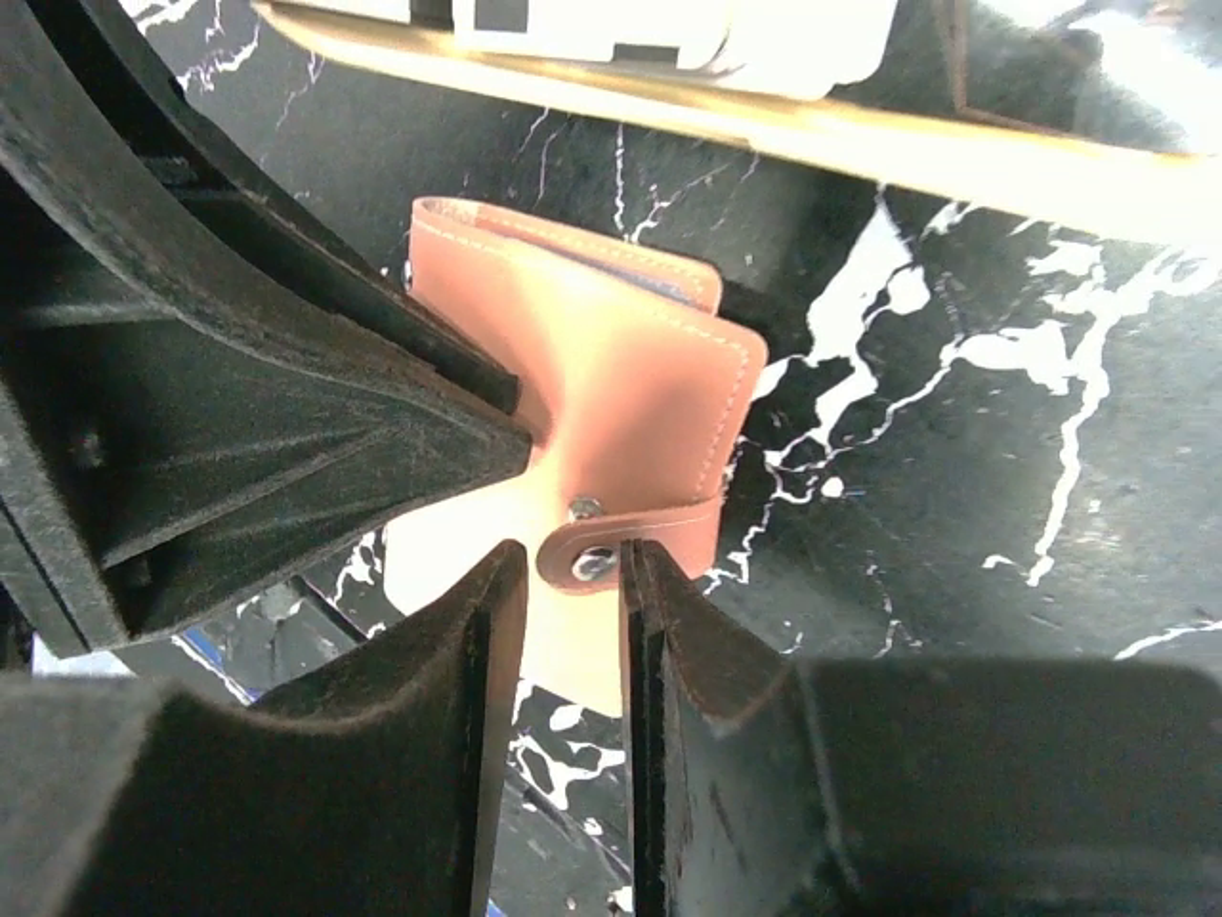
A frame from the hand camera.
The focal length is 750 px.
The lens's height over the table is 15.1 cm.
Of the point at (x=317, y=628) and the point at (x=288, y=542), the point at (x=288, y=542) is higher.
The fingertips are 3.6 cm off the table.
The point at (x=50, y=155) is 10.6 cm above the table.
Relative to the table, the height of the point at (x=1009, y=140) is 1.6 cm.
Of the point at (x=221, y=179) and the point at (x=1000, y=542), the point at (x=221, y=179) is higher.
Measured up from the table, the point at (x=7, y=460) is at 10.8 cm.
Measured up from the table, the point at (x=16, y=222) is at 10.1 cm.
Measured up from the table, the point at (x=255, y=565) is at 7.5 cm.
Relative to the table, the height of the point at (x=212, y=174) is 7.0 cm.
